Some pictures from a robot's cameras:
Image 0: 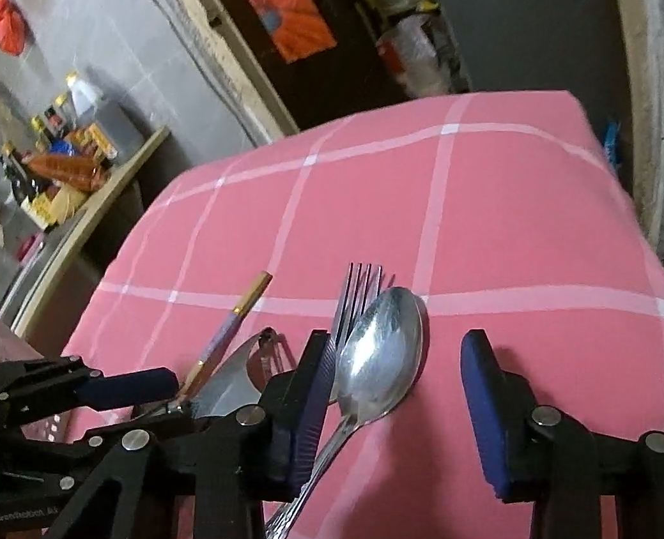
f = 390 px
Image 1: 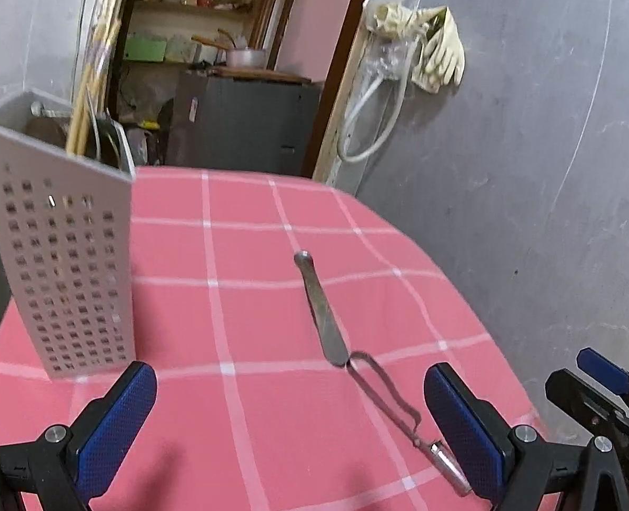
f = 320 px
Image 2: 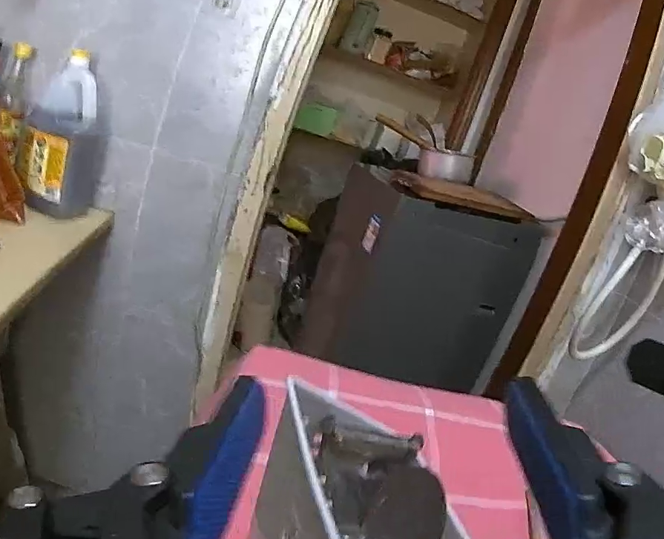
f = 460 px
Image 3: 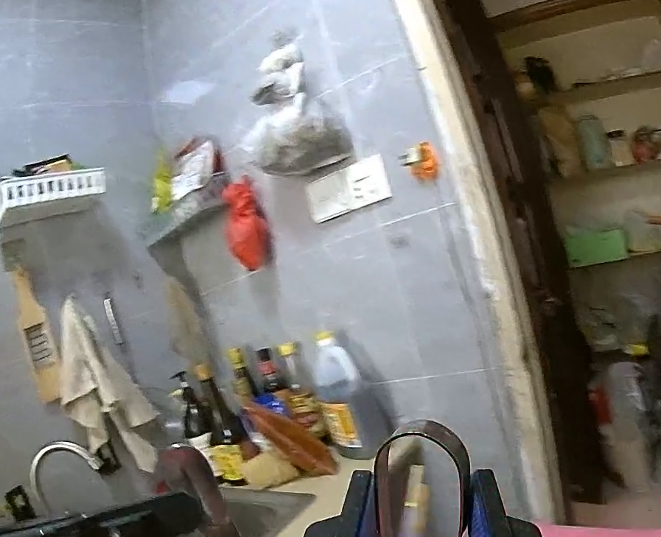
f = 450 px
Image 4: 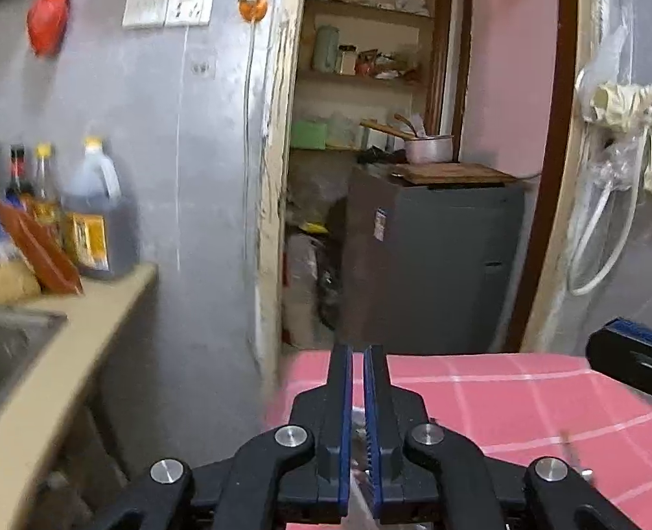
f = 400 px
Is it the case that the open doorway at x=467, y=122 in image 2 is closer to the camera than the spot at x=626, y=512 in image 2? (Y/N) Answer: N
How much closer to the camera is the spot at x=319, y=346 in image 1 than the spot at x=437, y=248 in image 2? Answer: 38.2 inches
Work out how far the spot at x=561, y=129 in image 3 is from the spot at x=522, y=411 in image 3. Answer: 59.1 inches
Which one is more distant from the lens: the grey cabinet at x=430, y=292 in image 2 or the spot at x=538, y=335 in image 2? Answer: the grey cabinet at x=430, y=292 in image 2
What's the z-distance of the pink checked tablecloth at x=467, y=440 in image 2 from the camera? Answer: 17.1 inches
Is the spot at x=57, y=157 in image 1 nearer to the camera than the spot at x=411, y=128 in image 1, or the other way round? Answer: the spot at x=57, y=157 in image 1
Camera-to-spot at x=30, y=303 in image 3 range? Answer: 32.1 inches
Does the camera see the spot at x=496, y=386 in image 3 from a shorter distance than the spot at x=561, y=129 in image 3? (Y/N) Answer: Y
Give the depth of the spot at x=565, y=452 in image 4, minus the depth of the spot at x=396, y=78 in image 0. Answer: -41.8 inches
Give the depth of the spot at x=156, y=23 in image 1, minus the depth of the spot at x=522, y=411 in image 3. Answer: 26.6 inches
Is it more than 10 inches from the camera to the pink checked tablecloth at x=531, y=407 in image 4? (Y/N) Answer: Y
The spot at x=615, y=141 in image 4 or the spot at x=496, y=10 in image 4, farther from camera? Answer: the spot at x=496, y=10 in image 4
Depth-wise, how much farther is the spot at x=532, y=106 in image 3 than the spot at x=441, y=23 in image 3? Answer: 39.1 inches
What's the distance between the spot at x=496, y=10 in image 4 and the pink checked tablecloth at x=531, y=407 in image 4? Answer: 65.4 inches
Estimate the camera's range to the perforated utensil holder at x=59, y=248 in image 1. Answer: 4.6 inches
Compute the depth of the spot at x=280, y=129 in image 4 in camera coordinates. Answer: 27.8 inches
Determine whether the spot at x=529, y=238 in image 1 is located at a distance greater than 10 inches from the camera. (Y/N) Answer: Y
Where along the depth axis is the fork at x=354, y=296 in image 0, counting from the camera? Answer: 6.7 inches
